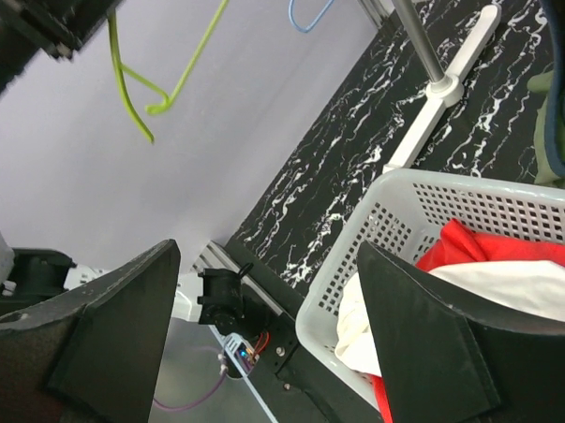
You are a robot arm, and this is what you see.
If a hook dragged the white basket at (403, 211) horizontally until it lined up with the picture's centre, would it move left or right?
left

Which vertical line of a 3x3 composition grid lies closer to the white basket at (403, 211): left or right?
right

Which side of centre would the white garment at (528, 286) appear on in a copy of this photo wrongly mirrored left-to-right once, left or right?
left

